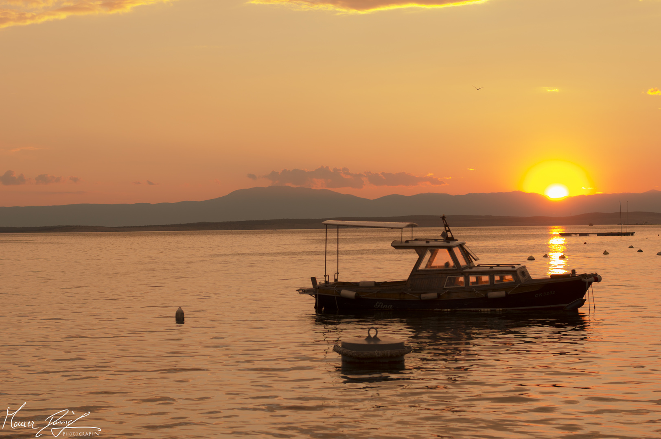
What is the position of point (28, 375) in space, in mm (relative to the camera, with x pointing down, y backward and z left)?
(4974, -20812, 9630)

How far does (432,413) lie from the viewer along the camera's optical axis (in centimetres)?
1562

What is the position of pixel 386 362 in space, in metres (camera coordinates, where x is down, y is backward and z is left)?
(4.60, -20.98, -1.81)

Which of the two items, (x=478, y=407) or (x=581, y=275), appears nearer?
(x=478, y=407)

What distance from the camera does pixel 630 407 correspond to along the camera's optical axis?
16.1m

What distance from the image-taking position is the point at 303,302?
43.4 metres

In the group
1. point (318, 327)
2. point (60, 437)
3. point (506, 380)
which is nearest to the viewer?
point (60, 437)

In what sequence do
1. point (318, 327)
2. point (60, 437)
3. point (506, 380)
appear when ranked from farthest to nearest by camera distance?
point (318, 327) → point (506, 380) → point (60, 437)

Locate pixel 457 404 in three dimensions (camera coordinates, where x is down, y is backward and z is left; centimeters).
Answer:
(466, -1645, -320)

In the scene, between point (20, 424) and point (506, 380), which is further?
point (506, 380)

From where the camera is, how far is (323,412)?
15891 millimetres

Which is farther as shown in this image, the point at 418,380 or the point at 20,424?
the point at 418,380

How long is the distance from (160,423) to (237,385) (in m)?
3.93

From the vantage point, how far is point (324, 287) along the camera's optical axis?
3675 cm

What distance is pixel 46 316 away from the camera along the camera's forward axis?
3706 centimetres

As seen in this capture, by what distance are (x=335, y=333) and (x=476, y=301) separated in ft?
28.6

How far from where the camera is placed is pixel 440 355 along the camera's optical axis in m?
23.3

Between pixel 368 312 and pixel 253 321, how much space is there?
21.9ft

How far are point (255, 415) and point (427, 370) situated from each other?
684 centimetres

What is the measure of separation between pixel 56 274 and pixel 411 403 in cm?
6605

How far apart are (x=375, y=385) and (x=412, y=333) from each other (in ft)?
35.4

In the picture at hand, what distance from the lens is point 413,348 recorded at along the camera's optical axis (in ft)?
81.7

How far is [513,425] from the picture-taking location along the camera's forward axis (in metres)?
14.5
